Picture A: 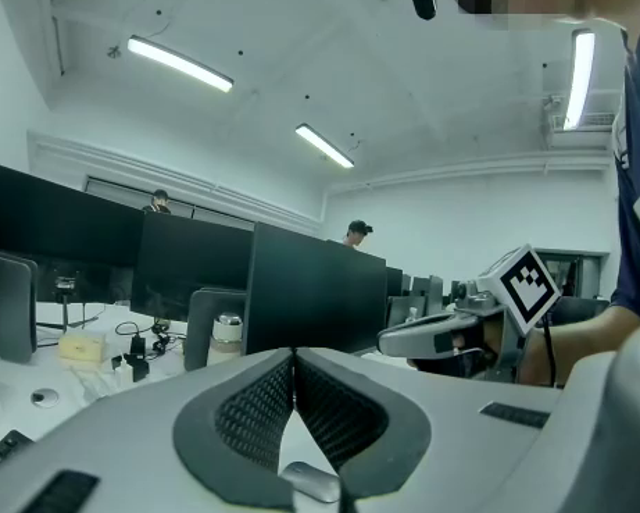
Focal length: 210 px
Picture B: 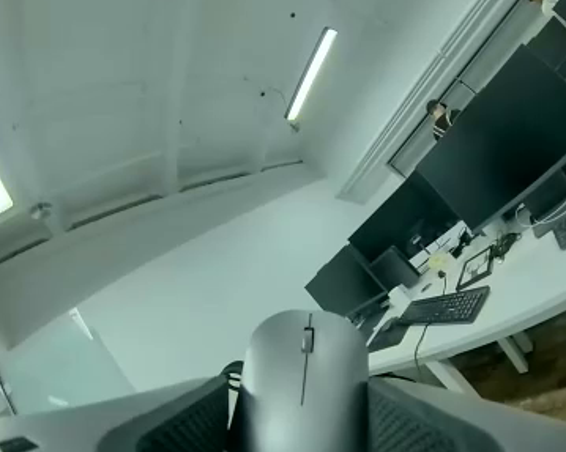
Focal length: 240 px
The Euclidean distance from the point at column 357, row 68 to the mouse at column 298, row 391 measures 4.3 meters.
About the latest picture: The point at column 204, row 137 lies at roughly 3.1 meters from the camera.
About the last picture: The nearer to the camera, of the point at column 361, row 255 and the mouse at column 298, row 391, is the mouse at column 298, row 391.
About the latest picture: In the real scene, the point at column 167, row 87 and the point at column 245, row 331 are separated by 2.5 meters, point to point.
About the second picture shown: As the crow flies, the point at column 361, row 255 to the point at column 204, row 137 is 2.7 meters.
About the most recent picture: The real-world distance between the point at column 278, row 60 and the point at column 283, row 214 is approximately 2.1 meters.
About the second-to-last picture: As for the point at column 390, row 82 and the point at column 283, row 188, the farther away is the point at column 283, row 188.
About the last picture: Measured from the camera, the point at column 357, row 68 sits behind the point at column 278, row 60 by 0.5 meters.
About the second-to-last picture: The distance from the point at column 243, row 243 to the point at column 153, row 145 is 2.9 meters.
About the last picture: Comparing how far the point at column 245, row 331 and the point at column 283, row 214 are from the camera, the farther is the point at column 283, row 214.
